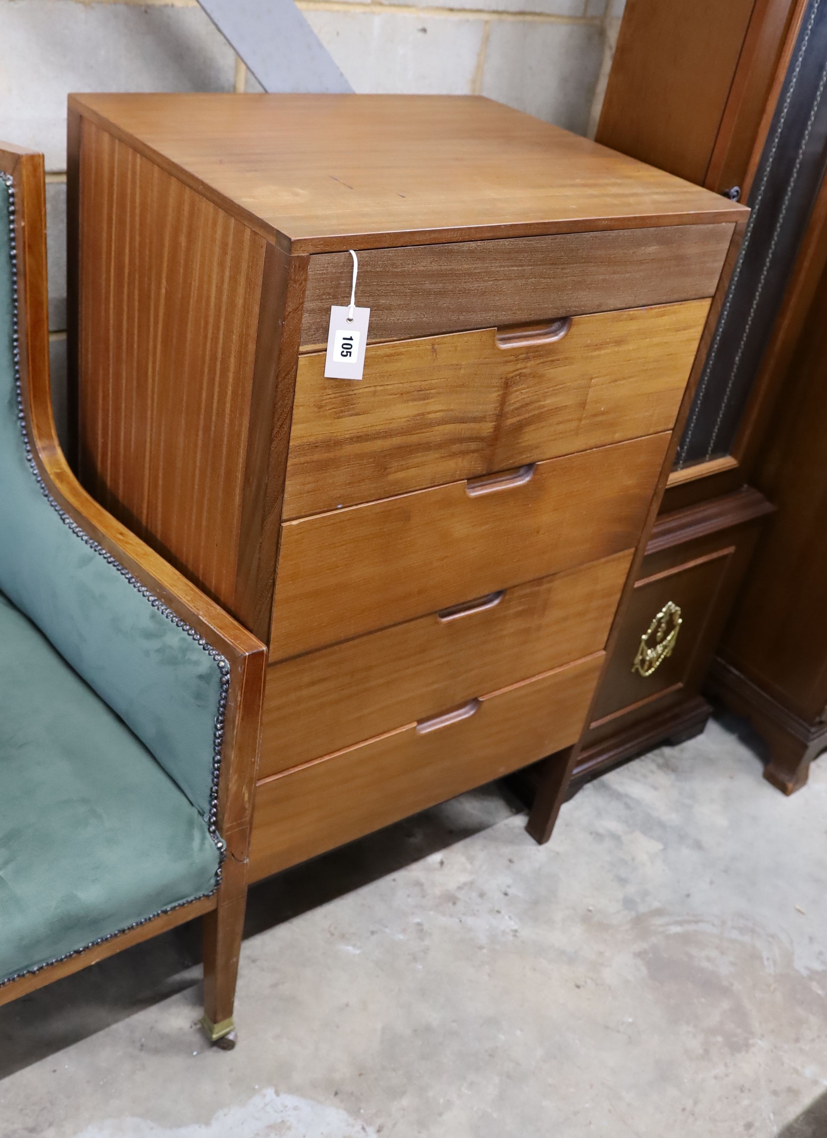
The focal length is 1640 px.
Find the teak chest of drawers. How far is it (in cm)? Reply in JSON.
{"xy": [411, 459], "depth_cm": 189.9}
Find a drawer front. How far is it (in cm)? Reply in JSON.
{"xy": [513, 280], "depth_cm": 185.7}
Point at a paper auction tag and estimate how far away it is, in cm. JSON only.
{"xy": [346, 341], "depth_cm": 174.8}
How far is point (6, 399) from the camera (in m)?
2.011
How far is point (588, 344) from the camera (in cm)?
198.4
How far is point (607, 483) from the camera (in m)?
2.156
